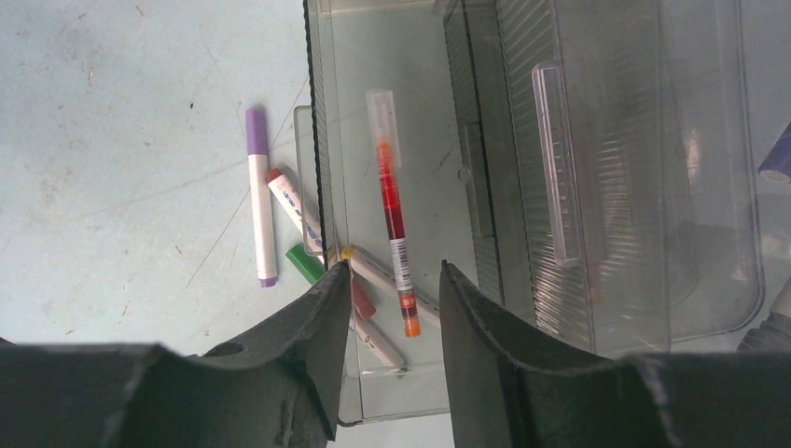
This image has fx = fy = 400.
Operator: With the camera's leftward direction counted as positive, is the sideways correction the gripper needs to line up with the purple marker at [256, 120] positive or negative?
Robot: Positive.
Operator: If this photo were rotated 90 degrees counterclockwise, would the red pen at [380, 97] be above or below the purple marker at [256, 120]?
Robot: Above.
